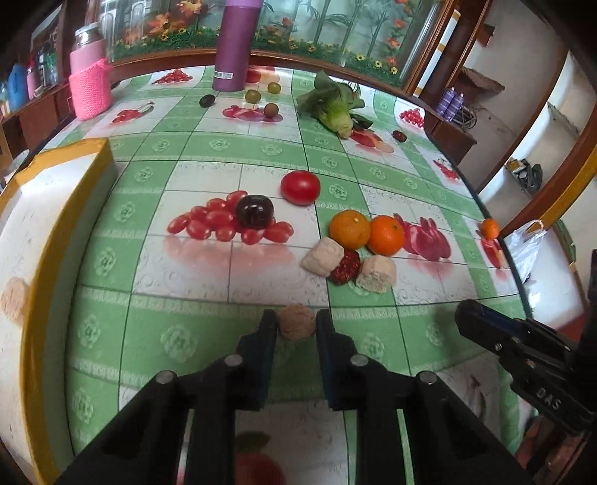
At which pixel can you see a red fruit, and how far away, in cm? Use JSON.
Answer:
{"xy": [345, 267], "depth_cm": 15.2}

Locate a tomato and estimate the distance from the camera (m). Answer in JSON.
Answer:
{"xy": [300, 187], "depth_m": 0.176}

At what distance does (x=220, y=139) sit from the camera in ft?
0.740

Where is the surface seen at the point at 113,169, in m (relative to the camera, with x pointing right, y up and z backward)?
(-0.168, 0.081, -0.152)

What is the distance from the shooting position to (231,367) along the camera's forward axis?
7.3 centimetres

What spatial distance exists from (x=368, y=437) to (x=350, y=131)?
33.1cm

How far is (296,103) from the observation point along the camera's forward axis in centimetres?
34.0

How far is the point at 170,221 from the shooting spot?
0.155 m

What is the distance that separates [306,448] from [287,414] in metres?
0.025

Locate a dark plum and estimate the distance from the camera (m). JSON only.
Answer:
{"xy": [256, 212], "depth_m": 0.157}

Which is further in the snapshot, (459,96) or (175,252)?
(459,96)

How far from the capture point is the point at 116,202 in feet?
0.493

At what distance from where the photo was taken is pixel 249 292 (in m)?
0.144

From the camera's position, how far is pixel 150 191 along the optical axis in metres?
0.165

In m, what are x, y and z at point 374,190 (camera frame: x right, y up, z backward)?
(0.089, 0.074, -0.240)

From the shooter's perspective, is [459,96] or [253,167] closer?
[253,167]

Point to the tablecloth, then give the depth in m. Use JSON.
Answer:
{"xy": [209, 149], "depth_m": 0.211}

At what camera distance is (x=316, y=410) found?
4.42 inches

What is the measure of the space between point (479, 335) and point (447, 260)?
119 mm

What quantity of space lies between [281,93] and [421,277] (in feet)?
1.308

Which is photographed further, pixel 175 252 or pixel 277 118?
pixel 277 118
